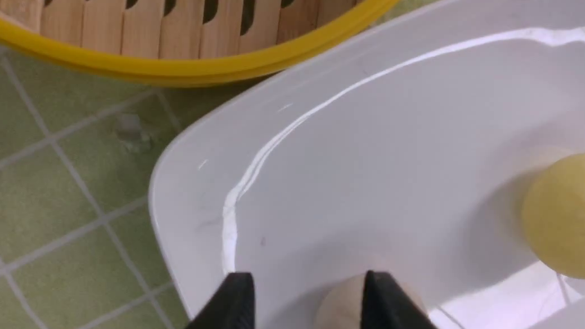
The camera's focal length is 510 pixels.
Q1. Find the depth of point [12, 26].
A. 9.6 inches
B. 2.7 inches
C. 6.3 inches
D. 4.1 inches
A1. C. 6.3 inches

Q2. Please tell me the depth of point [421, 139] as seen from the camera.
A. 5.2 inches
B. 9.3 inches
C. 16.5 inches
A2. B. 9.3 inches

Q3. Between point [12, 26] and point [421, 139], what's the distance?
A. 6.6 inches
B. 3.2 inches
C. 13.7 inches
D. 28.5 inches
A3. A. 6.6 inches

Q4. Let me check the distance from point [72, 239] to point [398, 219].
A. 5.7 inches
B. 12.2 inches
A4. A. 5.7 inches

Q5. Can you estimate how far point [433, 318] is from point [146, 142]?
A. 6.2 inches
B. 10.6 inches
A5. A. 6.2 inches

Q6. Depth to point [83, 99], please.
A. 2.0 inches
B. 8.3 inches
C. 4.1 inches
A6. B. 8.3 inches

